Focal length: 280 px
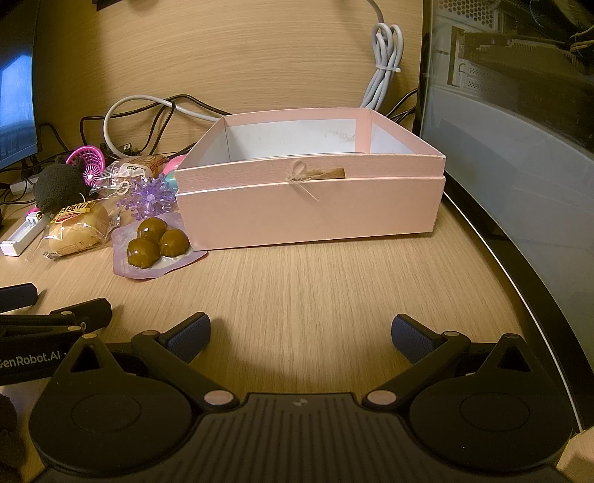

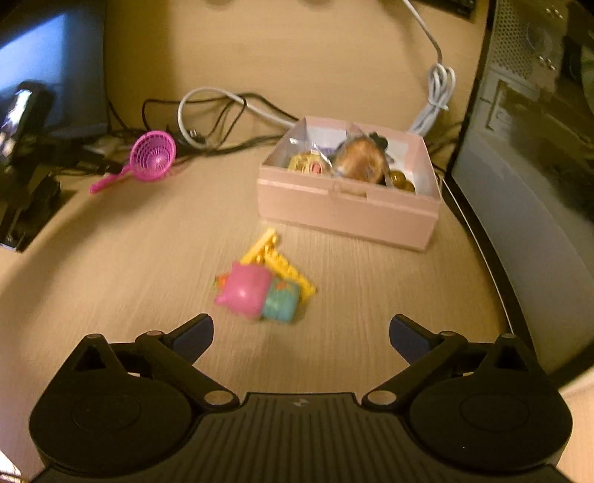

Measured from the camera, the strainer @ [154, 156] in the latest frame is thirty-eight centimetres away.
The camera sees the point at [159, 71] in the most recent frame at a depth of thirty-eight centimetres.
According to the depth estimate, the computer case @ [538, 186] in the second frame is eighteen centimetres from the camera.
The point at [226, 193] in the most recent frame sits thirty-six centimetres from the camera.
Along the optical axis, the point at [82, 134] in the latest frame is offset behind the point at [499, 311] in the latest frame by seven centimetres.
